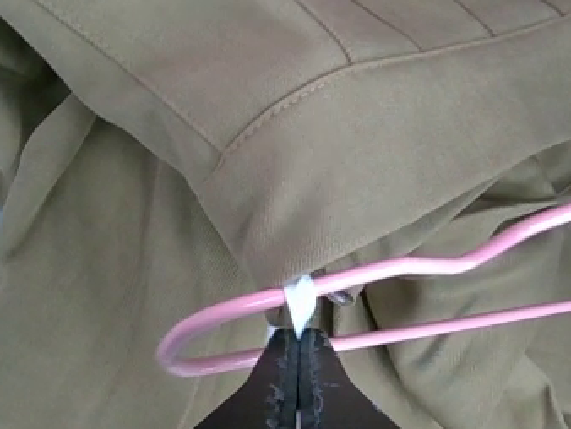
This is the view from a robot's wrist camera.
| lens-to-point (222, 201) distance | 15 cm |
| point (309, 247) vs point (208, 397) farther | Point (208, 397) |
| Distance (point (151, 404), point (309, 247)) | 10 cm |
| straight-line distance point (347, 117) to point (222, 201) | 4 cm |
